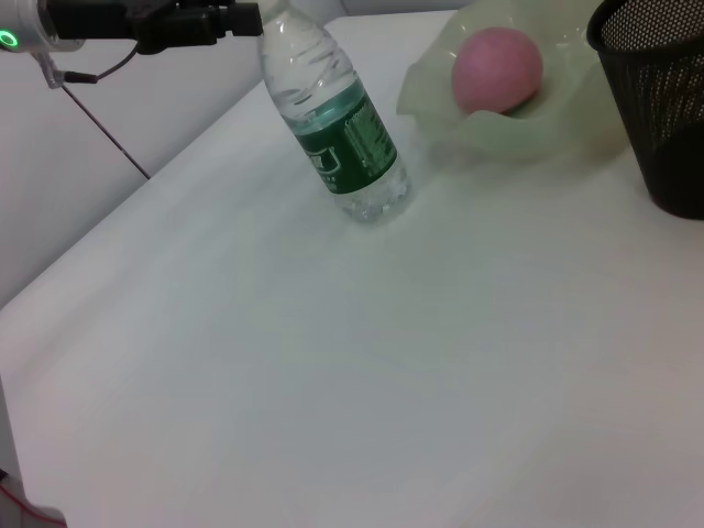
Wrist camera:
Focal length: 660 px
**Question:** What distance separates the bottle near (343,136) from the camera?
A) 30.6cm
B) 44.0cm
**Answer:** B

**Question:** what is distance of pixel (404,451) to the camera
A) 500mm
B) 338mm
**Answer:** B

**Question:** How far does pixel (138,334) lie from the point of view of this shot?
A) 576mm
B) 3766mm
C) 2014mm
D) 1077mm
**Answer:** A

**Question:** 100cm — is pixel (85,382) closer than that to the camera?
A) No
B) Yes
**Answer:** B

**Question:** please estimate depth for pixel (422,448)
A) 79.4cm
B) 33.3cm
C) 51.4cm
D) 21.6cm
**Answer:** B

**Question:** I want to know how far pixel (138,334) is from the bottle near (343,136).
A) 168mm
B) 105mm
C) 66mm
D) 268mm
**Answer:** D

